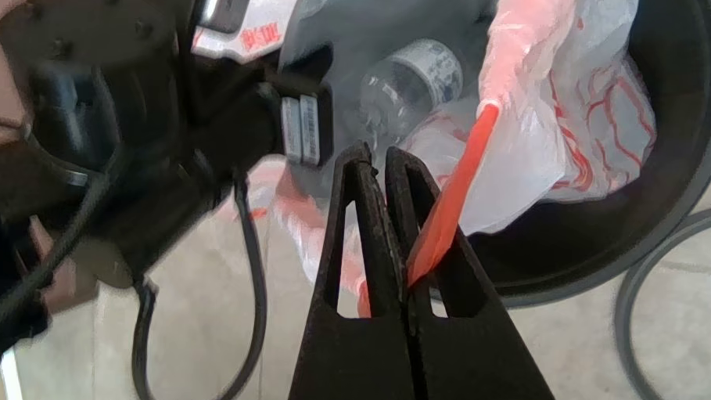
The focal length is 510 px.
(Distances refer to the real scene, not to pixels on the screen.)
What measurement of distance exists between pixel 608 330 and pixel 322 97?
1.374 ft

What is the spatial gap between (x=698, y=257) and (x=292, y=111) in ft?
1.410

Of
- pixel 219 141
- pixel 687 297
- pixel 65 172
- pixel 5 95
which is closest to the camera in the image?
pixel 65 172

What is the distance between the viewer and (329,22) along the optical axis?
1.121ft

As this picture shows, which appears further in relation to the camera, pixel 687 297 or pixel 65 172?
pixel 687 297

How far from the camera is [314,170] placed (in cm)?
31.7

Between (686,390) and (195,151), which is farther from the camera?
(686,390)

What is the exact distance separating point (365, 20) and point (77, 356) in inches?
29.22

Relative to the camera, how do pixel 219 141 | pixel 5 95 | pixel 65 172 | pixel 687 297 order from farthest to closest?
pixel 5 95, pixel 687 297, pixel 219 141, pixel 65 172

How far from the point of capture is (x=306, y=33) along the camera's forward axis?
1.075ft

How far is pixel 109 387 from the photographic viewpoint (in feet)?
2.594

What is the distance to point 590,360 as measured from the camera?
0.540m

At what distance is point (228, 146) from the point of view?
26.6cm

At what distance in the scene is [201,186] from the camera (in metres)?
0.246

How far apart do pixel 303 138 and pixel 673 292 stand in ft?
1.374

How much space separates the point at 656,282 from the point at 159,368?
66.4 cm

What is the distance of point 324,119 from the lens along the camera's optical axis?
11.43 inches

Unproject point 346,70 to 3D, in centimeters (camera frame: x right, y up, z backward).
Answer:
(-0.7, 9.9, -38.2)

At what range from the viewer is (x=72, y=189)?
0.682 feet

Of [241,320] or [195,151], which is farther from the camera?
[241,320]

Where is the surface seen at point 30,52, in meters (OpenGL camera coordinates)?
(-0.118, 0.053, -0.176)

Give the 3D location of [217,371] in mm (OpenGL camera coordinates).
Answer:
(-196, -242, -713)

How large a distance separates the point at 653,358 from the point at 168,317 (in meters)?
0.613
